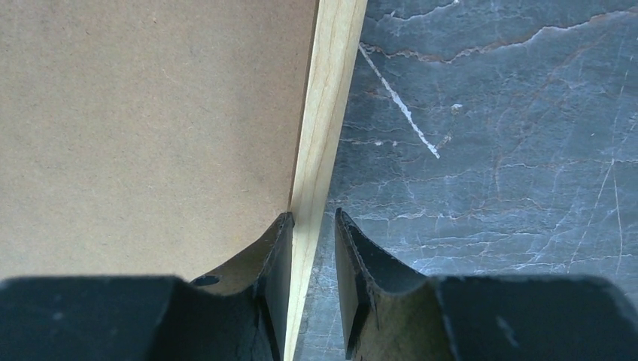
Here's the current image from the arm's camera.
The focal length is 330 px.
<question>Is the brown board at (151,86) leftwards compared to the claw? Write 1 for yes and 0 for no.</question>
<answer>1</answer>
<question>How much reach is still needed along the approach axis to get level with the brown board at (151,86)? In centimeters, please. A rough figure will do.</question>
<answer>Close to 3 cm.</answer>
